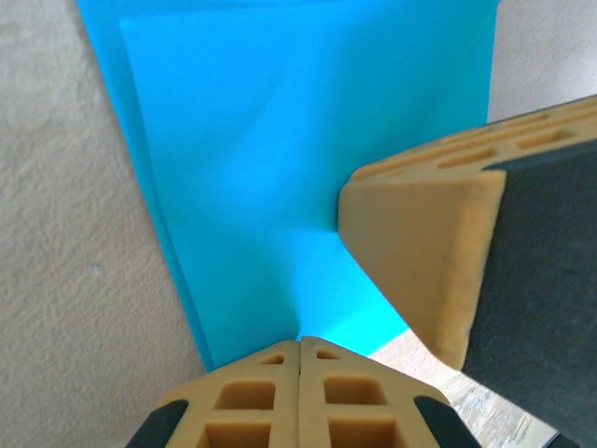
1. Determine the distance from the surface at column 64, row 21 to the surface at column 301, row 128. In mm, please.
Best guess: 43 millimetres.
2. Give me the depth of the surface at column 206, row 416. In mm, please.
59 millimetres.
3. what's the real distance the surface at column 223, row 282 to the surface at column 128, row 346
In mm, please.
Around 22 millimetres, point to point.
4. Tell me how far into the scene the surface at column 250, row 108 sits, measured from the camera. In mm, please.
Around 68 millimetres.
5. how about the surface at column 64, row 21, is it farther than 100 millimetres from the camera
No.
